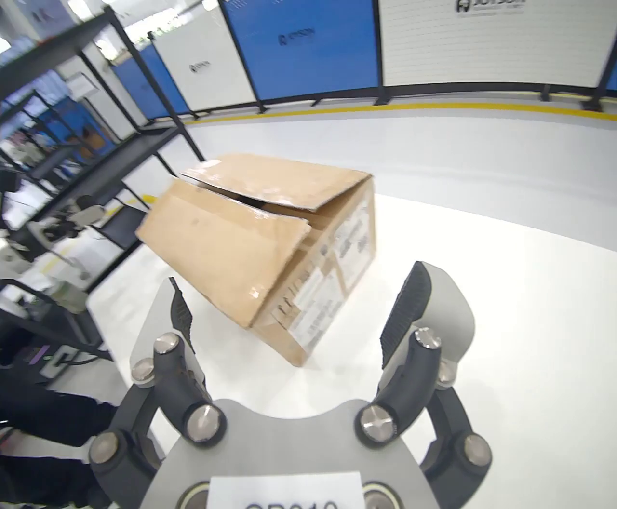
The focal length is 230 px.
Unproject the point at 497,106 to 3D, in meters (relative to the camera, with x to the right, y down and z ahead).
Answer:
(1.425, -1.043, 1.563)

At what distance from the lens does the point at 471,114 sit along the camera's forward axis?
160.1 cm

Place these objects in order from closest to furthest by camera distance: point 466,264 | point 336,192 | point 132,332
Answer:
point 336,192 < point 466,264 < point 132,332

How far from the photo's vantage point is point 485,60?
151.0cm

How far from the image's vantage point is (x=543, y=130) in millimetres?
1293

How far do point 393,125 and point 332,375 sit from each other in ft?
6.659

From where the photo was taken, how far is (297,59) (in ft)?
7.082

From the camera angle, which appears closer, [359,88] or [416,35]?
[416,35]

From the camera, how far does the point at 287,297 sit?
25.3 centimetres

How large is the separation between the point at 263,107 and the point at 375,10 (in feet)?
4.906

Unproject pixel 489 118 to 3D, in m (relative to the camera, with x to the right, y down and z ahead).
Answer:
(1.315, -0.916, 1.515)

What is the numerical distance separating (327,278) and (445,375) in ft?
0.742

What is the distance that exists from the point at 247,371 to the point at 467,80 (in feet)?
7.923

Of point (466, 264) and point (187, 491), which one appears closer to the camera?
point (187, 491)

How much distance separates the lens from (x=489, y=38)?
1.404m

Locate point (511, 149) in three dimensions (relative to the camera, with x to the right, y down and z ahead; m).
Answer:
(1.242, -0.592, 1.281)

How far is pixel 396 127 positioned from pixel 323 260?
1.936 m

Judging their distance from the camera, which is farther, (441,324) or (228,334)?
(228,334)

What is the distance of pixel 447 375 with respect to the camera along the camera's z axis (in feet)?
0.247

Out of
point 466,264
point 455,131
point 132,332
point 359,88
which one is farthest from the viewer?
point 359,88

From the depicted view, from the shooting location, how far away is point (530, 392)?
236 millimetres

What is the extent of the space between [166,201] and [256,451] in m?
0.413

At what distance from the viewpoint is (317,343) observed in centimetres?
34.8
